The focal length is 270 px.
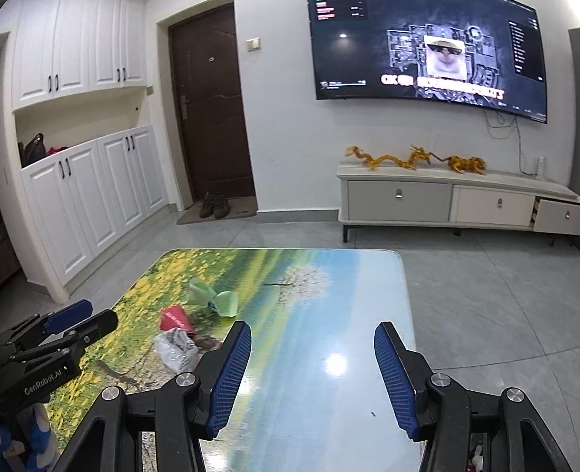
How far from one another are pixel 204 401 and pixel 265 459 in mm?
223

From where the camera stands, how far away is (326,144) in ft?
5.22

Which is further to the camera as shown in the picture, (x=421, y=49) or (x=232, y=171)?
(x=232, y=171)

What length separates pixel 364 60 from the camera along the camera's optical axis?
4.028 feet

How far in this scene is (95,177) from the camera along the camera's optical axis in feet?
5.29

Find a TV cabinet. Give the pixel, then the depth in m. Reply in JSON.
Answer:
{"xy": [458, 205], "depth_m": 1.270}

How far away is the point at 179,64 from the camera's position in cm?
210.2

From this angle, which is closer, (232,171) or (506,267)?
(506,267)

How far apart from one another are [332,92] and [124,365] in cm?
153.2

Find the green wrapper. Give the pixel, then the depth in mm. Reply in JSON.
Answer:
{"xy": [215, 300], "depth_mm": 418}

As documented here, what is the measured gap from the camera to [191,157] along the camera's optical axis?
2.53m

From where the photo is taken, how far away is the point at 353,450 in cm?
20.1

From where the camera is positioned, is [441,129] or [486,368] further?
[441,129]

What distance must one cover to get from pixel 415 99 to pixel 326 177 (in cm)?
75.4

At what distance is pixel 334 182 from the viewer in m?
1.70

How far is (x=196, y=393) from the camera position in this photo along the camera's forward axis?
0.07m

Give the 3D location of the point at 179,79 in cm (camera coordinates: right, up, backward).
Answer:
(-111.8, 156.0, -217.3)

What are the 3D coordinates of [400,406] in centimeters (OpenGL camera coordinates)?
(3.6, -5.6, -7.0)

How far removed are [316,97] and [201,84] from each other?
4.645 ft
